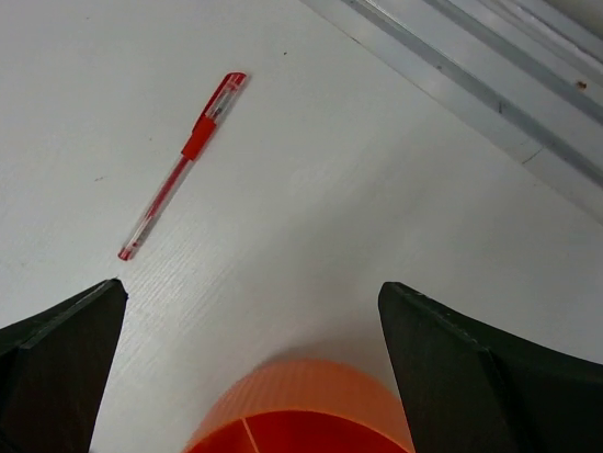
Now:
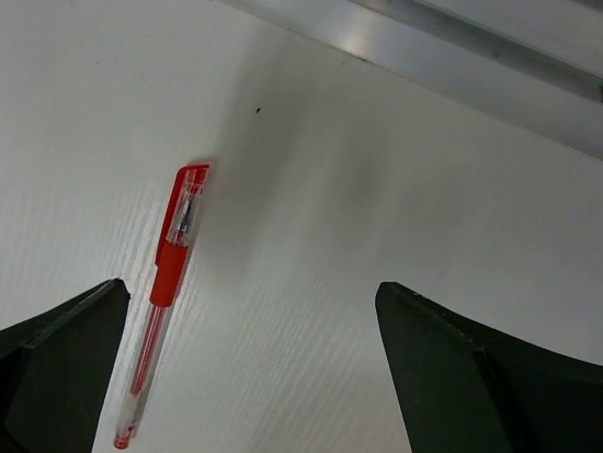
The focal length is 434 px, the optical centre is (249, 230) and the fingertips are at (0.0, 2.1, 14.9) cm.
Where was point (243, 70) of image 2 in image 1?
[284, 29]
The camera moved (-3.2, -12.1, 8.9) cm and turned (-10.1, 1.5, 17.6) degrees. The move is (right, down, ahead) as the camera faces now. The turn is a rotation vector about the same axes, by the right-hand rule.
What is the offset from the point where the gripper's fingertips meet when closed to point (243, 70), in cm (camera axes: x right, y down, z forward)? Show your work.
Same point in image 1: (284, 29)
Lens distortion: small
With the camera's turn undone = (284, 29) rotated by (10.1, -1.5, -17.6) degrees = (194, -72)
Disparity in y = -72 - 70 = -142 px
Pixels from centre = -72 - 230 = -302 px
Depth = (focal length * move down - pixels from centre * move ahead) / disparity = (434 * (-12.1) - (-302) * 8.9) / (-142) = (-5251.4 - (-2687.8)) / (-142) = -2563.6 / (-142) = 18.1 cm
Right of the camera = (x - centre x) * depth / focal length = (243 - 249) * 18.1 / 434 = -0.3 cm
Down from the camera = (y - centre y) * depth / focal length = (70 - 230) * 18.1 / 434 = -6.7 cm
From the fingertips = (right, down, depth) - fingertips = (-0.3, -6.7, 18.1) - (0.0, 2.1, 14.9) = (-0.3, -8.8, 3.2) cm
If I closed now, would that point be between the fingertips? no
